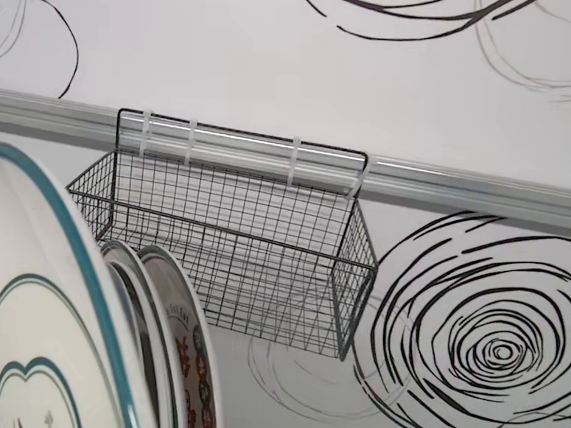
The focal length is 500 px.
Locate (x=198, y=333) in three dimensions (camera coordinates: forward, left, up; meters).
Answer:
(0.278, 0.051, -0.065)

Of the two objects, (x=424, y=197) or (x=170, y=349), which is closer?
(x=170, y=349)

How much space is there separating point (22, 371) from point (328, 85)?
445 mm

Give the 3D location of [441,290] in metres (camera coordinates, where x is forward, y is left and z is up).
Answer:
(0.620, -0.170, -0.086)

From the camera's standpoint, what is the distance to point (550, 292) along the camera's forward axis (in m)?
0.616

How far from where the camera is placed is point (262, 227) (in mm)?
571

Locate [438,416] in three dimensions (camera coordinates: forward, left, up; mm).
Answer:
(674, -188, -246)

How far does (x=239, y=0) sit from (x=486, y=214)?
32.8cm

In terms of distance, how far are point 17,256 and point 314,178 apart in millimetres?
407

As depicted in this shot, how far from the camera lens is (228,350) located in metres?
0.659

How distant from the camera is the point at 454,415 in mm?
673

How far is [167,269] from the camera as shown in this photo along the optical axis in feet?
1.005

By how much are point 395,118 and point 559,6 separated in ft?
0.490

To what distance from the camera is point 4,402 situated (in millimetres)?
158

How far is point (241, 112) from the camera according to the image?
551 mm

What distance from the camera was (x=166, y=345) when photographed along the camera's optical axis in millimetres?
259

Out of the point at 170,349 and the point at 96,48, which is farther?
the point at 96,48

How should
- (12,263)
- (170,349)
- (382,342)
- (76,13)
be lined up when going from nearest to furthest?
(12,263) < (170,349) < (76,13) < (382,342)

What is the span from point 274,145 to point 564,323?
0.377 metres

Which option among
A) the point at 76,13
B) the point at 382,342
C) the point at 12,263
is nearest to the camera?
the point at 12,263

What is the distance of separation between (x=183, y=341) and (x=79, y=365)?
6.11 inches

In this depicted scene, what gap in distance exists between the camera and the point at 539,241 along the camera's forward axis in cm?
59.8

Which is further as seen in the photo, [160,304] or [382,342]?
[382,342]
